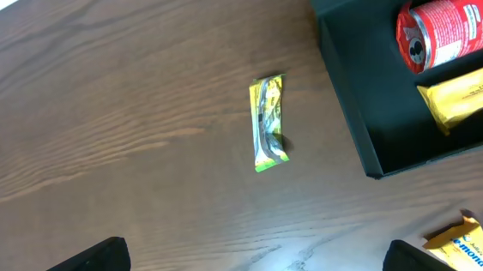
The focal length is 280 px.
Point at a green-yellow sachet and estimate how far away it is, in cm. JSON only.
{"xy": [269, 124], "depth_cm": 35.5}
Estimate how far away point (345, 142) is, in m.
0.354
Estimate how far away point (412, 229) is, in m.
0.331
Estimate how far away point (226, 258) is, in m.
0.386
